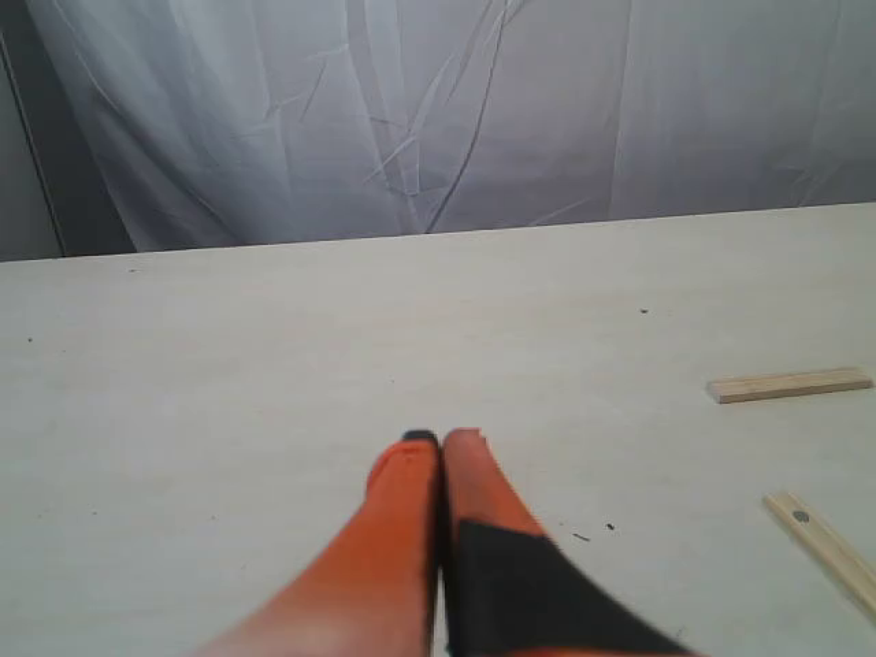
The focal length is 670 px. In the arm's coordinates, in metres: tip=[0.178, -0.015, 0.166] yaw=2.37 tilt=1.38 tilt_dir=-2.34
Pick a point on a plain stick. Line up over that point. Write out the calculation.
Plain stick: pixel (790, 386)
Where the gripper would land: below the picture
Error right in the picture ≈ 0.236 m
Error up in the picture ≈ 0.272 m
Picture right, in the arm's axes = (cos(yaw), sin(yaw)) = (cos(2.37), sin(2.37)) = (-0.717, 0.697)
Picture up, in the arm's axes = (-sin(yaw), cos(yaw)) = (-0.697, -0.717)
Move = error right × picture right + error up × picture up = 0.236 × (-0.717, 0.697) + 0.272 × (-0.697, -0.717) = (-0.359, -0.031) m
Target = tip + move = (0.178, -0.015) + (-0.359, -0.031) = (-0.181, -0.046) m
Distance to move = √((-0.359)² + (-0.031)²) = 0.360 m
Lined up before the move (within 0.02 m)? 0.360 ≥ 0.02, so no
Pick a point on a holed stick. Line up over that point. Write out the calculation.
Holed stick: pixel (824, 541)
Where the gripper would land: below the picture
Error right in the picture ≈ 0.196 m
Error up in the picture ≈ 0.145 m
Picture right, in the arm's axes = (cos(yaw), sin(yaw)) = (cos(2.37), sin(2.37)) = (-0.717, 0.697)
Picture up, in the arm's axes = (-sin(yaw), cos(yaw)) = (-0.697, -0.717)
Move = error right × picture right + error up × picture up = 0.196 × (-0.717, 0.697) + 0.145 × (-0.697, -0.717) = (-0.242, 0.033) m
Target = tip + move = (0.178, -0.015) + (-0.242, 0.033) = (-0.064, 0.018) m
Distance to move = √((-0.242)² + 0.033²) = 0.244 m
Lined up before the move (within 0.02 m)? 0.244 ≥ 0.02, so no
